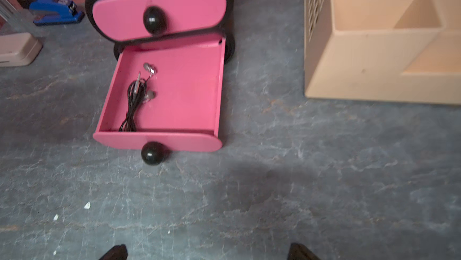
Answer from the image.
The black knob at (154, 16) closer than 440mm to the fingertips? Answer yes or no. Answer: Yes.
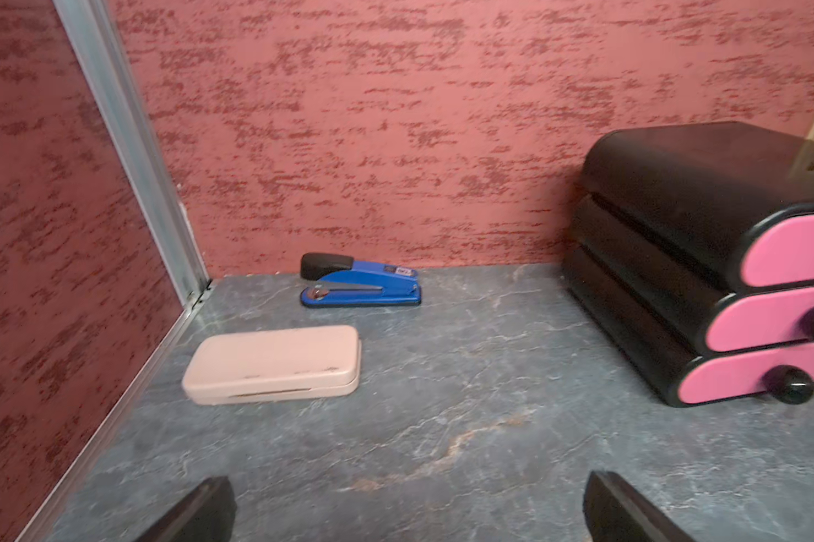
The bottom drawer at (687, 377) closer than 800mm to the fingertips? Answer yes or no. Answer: Yes.
